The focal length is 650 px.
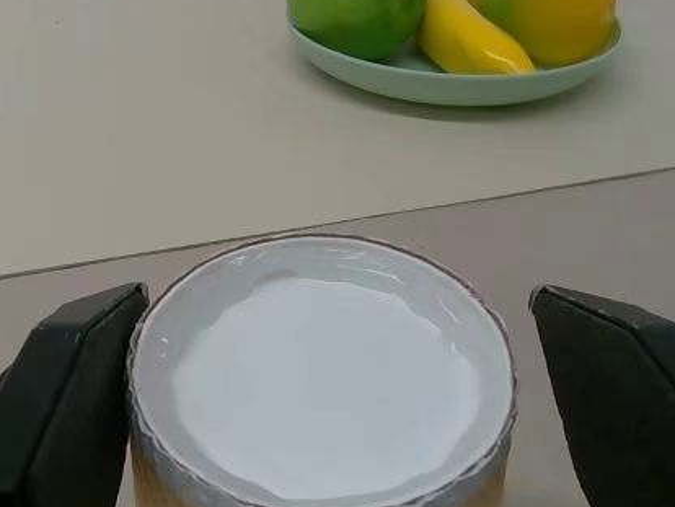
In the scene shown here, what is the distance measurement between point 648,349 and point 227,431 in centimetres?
5.0

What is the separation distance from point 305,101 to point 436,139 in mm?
76

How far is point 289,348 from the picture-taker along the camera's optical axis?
89mm

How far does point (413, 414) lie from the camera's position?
81 millimetres

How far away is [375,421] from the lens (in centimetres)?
8.0

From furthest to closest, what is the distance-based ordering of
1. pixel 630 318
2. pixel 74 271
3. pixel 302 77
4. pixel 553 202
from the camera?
pixel 302 77, pixel 553 202, pixel 74 271, pixel 630 318

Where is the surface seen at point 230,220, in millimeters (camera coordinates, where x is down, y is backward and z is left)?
(-13, -260, 44)

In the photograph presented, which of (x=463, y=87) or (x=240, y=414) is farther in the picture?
(x=463, y=87)

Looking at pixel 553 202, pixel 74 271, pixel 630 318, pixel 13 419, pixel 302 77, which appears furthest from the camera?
pixel 302 77

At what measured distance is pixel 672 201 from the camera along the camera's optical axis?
0.279 metres

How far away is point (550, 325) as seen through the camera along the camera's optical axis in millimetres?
100

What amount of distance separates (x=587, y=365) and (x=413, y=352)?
0.077ft

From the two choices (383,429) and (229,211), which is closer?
(383,429)

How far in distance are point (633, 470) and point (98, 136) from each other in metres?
0.298

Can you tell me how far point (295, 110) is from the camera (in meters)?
0.341

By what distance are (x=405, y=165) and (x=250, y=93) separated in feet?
0.357

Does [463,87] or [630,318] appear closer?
[630,318]

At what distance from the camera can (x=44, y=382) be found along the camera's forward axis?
67 mm

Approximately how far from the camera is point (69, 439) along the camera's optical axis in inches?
2.60

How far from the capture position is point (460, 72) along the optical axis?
34.5 centimetres

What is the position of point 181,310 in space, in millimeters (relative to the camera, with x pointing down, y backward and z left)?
(8, -92, 23)

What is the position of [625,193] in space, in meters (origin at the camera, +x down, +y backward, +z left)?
(-0.026, -0.284, -0.122)

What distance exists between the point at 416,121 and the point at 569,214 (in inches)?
3.88
